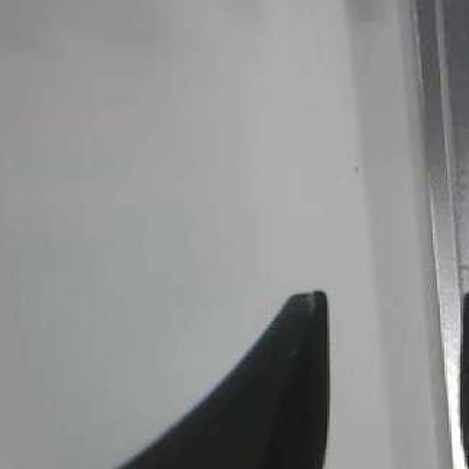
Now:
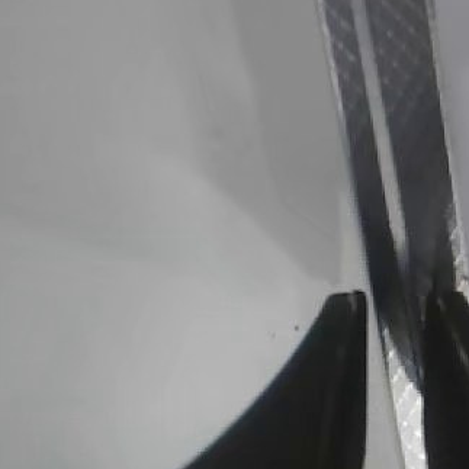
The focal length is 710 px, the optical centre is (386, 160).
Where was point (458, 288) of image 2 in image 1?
on the gripper
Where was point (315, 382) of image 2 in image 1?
on the gripper
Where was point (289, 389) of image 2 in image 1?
on the gripper
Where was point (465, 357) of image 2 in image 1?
on the gripper
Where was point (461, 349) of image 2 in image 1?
on the gripper
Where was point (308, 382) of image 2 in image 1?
on the gripper
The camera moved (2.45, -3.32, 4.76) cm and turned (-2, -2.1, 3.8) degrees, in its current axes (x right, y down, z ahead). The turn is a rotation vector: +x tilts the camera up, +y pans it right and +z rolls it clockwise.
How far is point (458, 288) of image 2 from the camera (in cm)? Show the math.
In image 1: it moves with the camera, so can't triangulate
Depth ≈ 11.8 cm
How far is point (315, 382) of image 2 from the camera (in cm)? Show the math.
In image 1: it moves with the camera, so can't triangulate
Depth ≈ 8.7 cm
